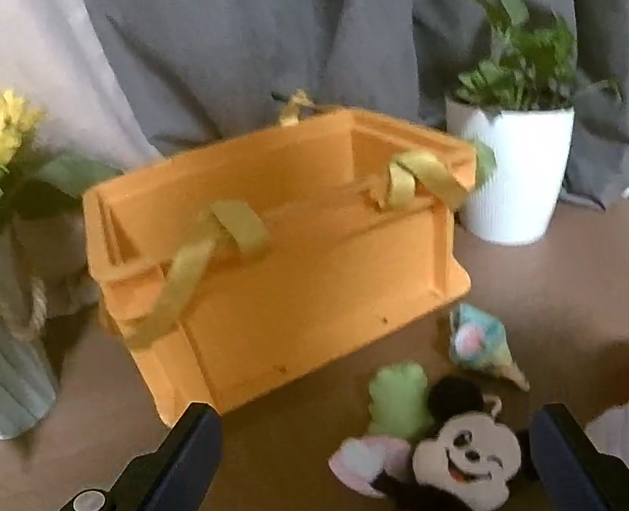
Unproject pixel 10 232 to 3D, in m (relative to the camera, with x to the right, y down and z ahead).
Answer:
(-0.239, -0.022, 0.309)

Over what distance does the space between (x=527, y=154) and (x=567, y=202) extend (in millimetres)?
191

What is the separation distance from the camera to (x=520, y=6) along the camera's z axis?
0.42m

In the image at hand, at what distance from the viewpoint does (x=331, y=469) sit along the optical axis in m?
0.28

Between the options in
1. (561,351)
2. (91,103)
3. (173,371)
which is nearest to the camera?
(173,371)

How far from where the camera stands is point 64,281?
0.47 meters

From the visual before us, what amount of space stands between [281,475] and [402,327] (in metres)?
0.17

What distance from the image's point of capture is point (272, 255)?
291 millimetres

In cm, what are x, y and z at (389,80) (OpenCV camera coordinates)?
(7.7, -19.1, 47.9)

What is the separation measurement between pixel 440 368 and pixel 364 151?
0.23 m

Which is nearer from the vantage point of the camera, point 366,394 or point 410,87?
point 366,394

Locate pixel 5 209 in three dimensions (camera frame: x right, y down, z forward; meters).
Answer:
(-0.246, -0.039, 0.309)

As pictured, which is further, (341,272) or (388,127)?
(388,127)

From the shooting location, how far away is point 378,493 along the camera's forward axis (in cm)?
25.1

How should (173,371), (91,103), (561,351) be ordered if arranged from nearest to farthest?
(173,371) < (561,351) < (91,103)

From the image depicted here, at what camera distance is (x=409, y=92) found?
50.1cm

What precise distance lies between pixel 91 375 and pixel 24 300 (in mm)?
101

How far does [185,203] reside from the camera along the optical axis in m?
0.42

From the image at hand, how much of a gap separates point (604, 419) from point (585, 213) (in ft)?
1.23

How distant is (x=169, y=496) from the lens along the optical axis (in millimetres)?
80

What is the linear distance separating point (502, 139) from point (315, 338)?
0.25 m

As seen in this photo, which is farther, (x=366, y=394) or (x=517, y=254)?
(x=517, y=254)

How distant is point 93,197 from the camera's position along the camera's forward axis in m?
0.36
